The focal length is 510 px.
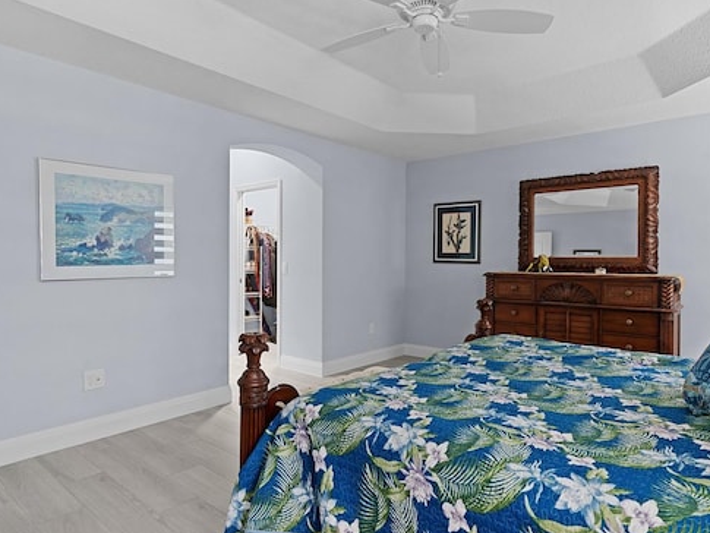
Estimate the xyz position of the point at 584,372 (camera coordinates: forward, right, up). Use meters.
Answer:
(2.25, 1.03, -0.48)

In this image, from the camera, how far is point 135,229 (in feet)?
11.6

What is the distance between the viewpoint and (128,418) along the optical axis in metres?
3.48

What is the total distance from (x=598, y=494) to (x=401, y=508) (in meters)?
0.55

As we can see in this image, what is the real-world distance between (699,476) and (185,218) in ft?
11.4

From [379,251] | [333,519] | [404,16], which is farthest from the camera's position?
[379,251]

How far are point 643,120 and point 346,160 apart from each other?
2.73 metres

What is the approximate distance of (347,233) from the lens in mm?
5330

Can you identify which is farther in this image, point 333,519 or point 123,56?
point 123,56

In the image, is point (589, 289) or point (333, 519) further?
point (589, 289)

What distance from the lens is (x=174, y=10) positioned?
9.57 ft

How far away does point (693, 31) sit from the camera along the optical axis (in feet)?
10.1

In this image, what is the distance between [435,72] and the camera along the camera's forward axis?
120 inches

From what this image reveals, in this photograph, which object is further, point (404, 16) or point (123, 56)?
point (123, 56)

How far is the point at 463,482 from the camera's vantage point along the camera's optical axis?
1.34m

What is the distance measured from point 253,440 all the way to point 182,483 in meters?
1.01

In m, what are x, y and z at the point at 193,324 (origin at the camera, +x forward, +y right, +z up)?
(3.92, -1.23, -0.44)

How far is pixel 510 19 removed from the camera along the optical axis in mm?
2481

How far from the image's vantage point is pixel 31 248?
10.0 ft

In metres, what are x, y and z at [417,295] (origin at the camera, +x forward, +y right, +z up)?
(5.96, 0.75, -0.34)

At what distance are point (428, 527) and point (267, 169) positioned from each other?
4.75 metres

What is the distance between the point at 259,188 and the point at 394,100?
6.34 ft

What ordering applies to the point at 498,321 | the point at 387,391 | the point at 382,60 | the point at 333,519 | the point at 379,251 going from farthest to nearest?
the point at 379,251, the point at 498,321, the point at 382,60, the point at 387,391, the point at 333,519
